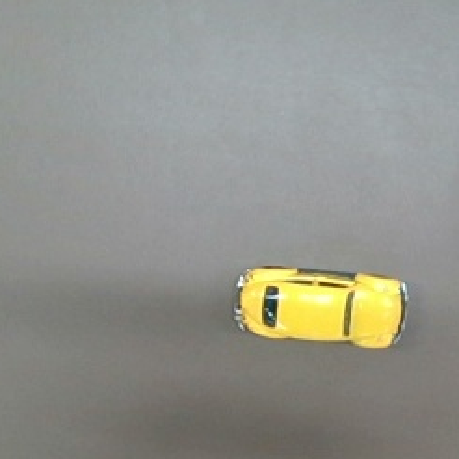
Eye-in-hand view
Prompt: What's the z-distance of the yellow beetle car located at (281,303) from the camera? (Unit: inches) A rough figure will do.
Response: 17

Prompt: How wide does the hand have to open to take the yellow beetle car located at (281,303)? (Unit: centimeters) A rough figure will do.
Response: 4

